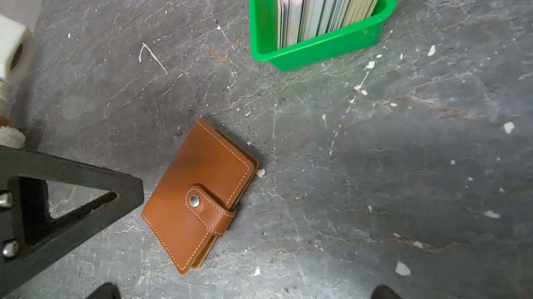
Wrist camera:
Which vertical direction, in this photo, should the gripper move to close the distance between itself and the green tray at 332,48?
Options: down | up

up

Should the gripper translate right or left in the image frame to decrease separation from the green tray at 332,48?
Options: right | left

right

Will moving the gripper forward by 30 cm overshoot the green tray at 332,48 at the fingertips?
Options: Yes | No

Yes

